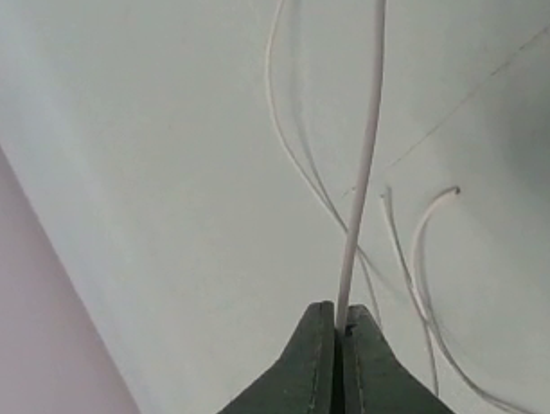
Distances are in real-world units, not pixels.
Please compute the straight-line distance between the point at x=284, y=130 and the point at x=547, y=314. 122 mm
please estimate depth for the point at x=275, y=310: 342 mm
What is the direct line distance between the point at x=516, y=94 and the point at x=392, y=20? 44 mm
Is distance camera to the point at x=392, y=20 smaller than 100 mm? no
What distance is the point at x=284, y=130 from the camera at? 264 mm
